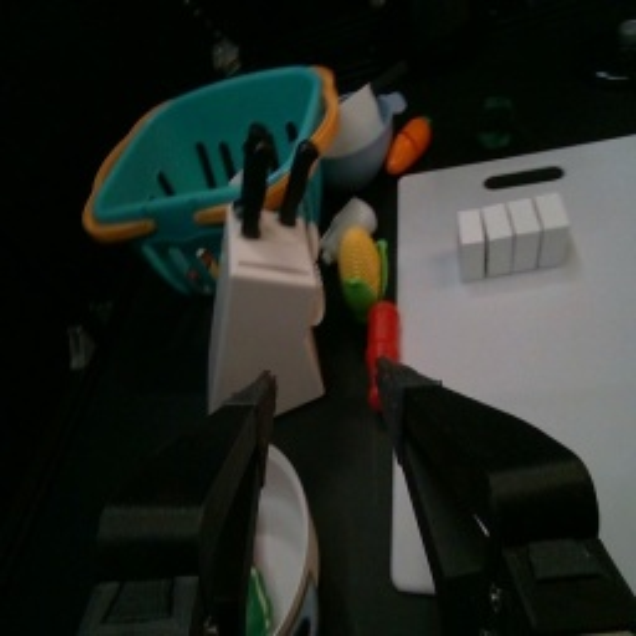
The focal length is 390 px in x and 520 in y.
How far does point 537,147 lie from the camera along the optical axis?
452 millimetres

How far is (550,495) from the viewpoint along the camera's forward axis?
2.80 inches

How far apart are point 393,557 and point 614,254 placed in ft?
0.941

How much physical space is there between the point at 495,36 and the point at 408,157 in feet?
0.972

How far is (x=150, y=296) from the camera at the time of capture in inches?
19.92

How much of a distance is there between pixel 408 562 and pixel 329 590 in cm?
5.7

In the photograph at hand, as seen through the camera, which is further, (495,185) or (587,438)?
(495,185)

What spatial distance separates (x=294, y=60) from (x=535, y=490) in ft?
2.731

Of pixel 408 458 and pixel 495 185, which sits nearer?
pixel 408 458

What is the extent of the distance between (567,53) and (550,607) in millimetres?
658

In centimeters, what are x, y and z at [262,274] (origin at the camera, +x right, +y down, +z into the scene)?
(-3.4, -2.5, 27.1)

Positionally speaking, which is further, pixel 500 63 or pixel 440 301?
pixel 500 63

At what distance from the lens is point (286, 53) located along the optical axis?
81.7cm

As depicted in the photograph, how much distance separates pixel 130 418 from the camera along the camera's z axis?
405mm

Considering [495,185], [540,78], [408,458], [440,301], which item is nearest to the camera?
[408,458]

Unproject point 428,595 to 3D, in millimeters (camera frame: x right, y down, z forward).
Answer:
(77, 135, 253)

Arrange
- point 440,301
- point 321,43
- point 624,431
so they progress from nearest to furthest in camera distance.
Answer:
point 624,431 < point 440,301 < point 321,43

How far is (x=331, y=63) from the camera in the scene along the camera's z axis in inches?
28.82

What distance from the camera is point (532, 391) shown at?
30.2 cm

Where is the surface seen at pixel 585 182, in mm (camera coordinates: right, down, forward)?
(288, -110, 403)

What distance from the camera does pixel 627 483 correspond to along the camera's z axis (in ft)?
0.834

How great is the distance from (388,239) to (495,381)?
0.176 m

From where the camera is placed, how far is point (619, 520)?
0.245 meters
